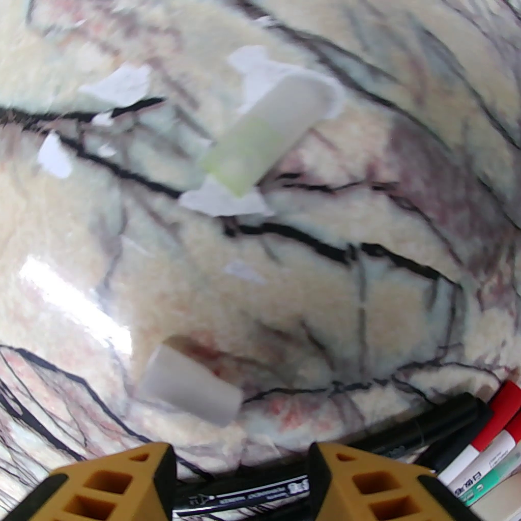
Prompt: On the horizontal interval spanning the centers of the white cap at (187, 389) and the pale green cap at (267, 135), which end, right or left, is the white cap at (187, 389) at?
Response: left

Prompt: Tracing a straight line with your finger from the pale green cap at (267, 135) toward the white cap at (187, 389), do you move left or right?
Response: left

